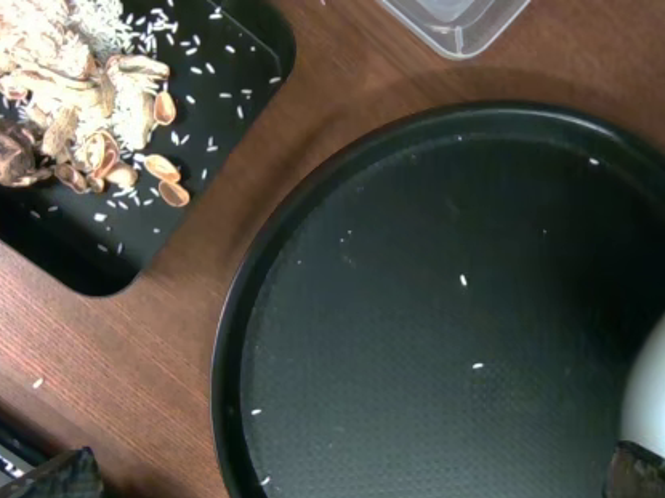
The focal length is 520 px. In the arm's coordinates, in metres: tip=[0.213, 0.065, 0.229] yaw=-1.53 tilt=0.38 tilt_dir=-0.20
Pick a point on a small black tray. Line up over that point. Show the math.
Small black tray: pixel (92, 253)
Spot straight below the gripper: (323, 309)
Offset right in the picture ~ -0.142 m
Offset up in the picture ~ 0.035 m
Picture right, in the arm's axes = (cos(yaw), sin(yaw)) = (cos(-1.53), sin(-1.53)) = (0.041, -0.999)
Picture up, in the arm's axes = (-sin(yaw), cos(yaw)) = (0.999, 0.041)
Move = offset right * picture right + offset up * picture up = -0.142 * (0.041, -0.999) + 0.035 * (0.999, 0.041) = (0.029, 0.143) m
Target = tip + move = (0.213, 0.065) + (0.029, 0.143) = (0.242, 0.208) m
Length of the move = sqrt(0.029**2 + 0.143**2) = 0.146 m
Lined up before moving (within 0.02 m)? 0.146 >= 0.02, so no
